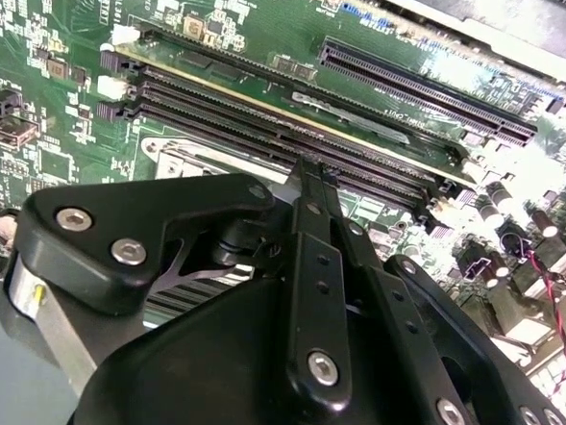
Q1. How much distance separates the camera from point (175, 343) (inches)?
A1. Approximately 2.5in

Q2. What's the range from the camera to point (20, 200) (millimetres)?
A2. Approximately 203mm

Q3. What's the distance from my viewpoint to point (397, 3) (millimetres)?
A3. Approximately 75mm

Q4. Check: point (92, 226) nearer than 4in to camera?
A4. Yes

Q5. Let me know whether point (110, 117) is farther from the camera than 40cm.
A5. No

